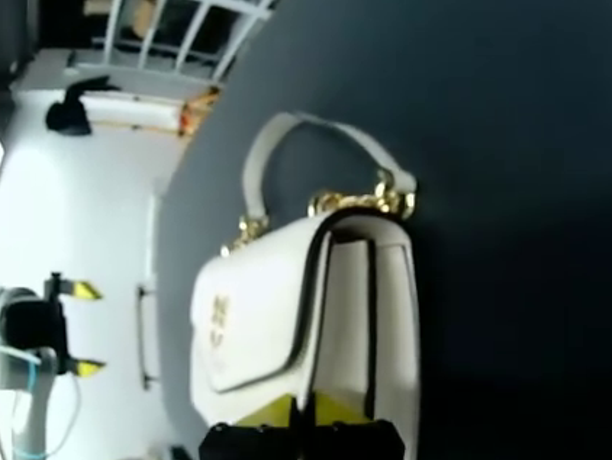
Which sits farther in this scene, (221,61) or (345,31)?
(221,61)

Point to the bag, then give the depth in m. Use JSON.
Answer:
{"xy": [300, 309], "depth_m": 0.111}

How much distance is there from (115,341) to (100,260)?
715 millimetres

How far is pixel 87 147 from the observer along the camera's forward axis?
2334mm

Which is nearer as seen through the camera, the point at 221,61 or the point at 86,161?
the point at 86,161

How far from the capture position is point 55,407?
1.61 m

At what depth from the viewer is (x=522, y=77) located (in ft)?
0.32

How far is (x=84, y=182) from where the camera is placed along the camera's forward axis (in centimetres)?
227.1

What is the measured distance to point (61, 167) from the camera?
2145mm

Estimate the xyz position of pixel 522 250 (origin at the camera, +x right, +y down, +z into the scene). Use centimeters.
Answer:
(8.2, 0.4, 9.5)

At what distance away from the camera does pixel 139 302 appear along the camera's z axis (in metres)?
2.05

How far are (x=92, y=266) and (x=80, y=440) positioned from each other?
5.157ft

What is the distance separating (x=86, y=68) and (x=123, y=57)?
51.4 cm

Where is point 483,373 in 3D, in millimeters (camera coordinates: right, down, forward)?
(72, 54, 98)

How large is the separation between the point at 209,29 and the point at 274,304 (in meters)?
4.04

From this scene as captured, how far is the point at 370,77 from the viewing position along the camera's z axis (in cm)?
17.9

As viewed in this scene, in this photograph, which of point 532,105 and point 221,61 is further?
point 221,61

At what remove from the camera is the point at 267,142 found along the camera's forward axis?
0.28m
